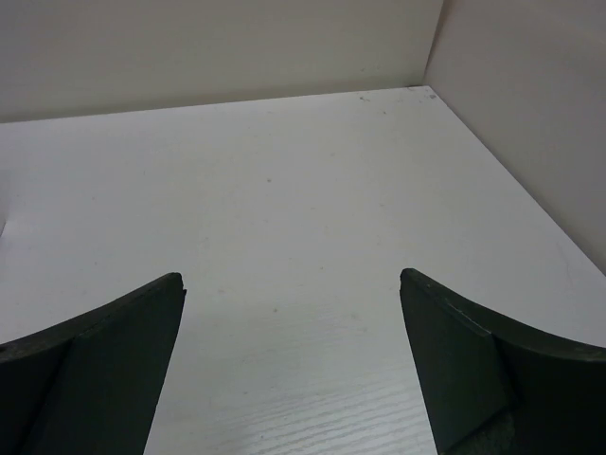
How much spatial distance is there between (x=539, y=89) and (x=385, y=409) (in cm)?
34.4

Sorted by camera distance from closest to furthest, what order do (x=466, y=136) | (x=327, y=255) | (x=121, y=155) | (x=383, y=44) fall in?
(x=327, y=255), (x=121, y=155), (x=466, y=136), (x=383, y=44)

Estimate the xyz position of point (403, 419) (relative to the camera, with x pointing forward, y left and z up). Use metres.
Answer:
(0.237, -0.063, -0.121)

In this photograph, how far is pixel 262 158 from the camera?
0.42 metres

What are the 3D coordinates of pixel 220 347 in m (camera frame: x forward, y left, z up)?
(0.267, 0.060, -0.084)

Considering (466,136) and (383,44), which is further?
(383,44)

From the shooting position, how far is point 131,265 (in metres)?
0.31

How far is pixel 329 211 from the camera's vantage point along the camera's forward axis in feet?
1.19

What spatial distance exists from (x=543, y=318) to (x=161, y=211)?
13.49 inches

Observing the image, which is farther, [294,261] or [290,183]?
[290,183]

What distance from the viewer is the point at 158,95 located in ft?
1.59

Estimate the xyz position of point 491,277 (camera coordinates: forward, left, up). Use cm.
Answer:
(31.6, -15.9, -4.0)

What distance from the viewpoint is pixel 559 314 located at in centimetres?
29.4

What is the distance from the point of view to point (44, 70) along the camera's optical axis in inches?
17.03

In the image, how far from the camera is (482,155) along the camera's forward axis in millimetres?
435

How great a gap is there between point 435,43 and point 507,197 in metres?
0.27

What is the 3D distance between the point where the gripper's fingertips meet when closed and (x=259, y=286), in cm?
15.9

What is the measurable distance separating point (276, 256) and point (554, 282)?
23.8cm

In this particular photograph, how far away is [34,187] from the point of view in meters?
0.38

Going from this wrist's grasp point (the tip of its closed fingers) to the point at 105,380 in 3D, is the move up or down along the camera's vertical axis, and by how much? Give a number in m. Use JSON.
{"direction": "down", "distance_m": 0.018}

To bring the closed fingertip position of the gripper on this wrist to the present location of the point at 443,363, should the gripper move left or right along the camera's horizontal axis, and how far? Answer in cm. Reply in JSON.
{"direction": "right", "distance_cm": 4.4}

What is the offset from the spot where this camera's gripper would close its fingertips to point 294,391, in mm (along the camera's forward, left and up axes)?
(98, 2, -88)

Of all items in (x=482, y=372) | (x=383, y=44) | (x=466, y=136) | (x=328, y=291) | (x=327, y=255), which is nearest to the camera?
(x=482, y=372)

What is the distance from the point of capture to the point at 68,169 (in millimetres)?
396

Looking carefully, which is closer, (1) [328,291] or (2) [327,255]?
(1) [328,291]

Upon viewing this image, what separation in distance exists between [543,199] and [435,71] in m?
0.26

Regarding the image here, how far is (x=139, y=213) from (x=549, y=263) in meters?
0.38
